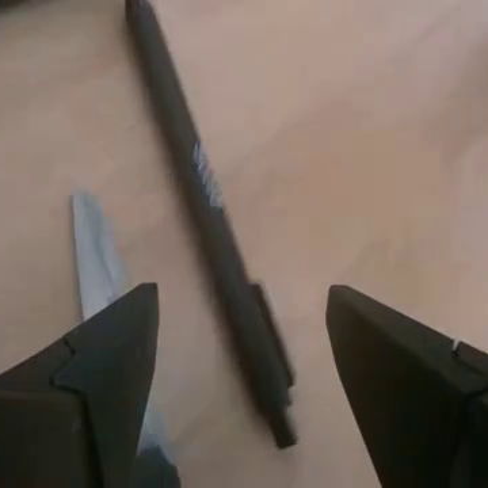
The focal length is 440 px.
Which way should a wrist camera swing, right or left, to re-center its view from the red-handled scissors at <92, 258> to the thin dark pen at <208, 222>?
right
Which way, right or left in the camera view, would the red-handled scissors at <92, 258> need to slide to close the horizontal gap with the thin dark pen at <208, 222>?
right
